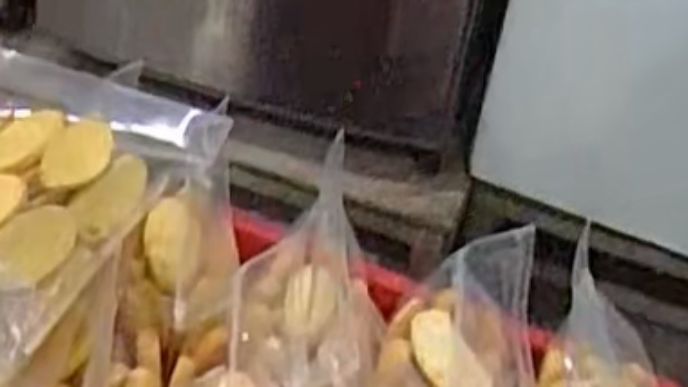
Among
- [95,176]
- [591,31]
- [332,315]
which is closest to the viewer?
[95,176]

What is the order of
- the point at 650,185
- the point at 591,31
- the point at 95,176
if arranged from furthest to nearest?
1. the point at 650,185
2. the point at 591,31
3. the point at 95,176

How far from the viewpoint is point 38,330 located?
670 mm

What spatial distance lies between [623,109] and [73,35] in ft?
2.48

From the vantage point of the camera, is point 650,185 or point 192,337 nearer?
point 192,337

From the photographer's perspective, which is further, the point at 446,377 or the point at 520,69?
the point at 520,69

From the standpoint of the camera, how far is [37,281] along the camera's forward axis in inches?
26.03

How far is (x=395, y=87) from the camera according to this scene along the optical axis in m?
1.25

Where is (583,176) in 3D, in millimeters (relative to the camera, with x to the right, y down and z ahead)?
(330, -26, 1592)

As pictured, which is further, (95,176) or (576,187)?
(576,187)

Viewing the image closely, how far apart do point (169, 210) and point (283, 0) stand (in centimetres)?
67.7

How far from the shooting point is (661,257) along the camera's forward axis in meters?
1.29

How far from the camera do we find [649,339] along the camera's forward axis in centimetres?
135.4

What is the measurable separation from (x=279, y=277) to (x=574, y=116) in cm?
80.2

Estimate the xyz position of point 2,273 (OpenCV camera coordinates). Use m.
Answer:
(-0.204, 0.049, 0.646)

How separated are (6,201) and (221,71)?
0.95 meters

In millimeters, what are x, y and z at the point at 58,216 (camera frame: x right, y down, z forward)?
(-181, 15, 687)

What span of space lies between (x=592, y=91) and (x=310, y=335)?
2.623 ft

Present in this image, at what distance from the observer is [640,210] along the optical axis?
62.55 inches

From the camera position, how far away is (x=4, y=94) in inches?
34.39

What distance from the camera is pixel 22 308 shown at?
655mm

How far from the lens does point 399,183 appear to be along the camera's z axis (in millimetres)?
1266

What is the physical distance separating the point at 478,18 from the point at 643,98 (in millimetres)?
395
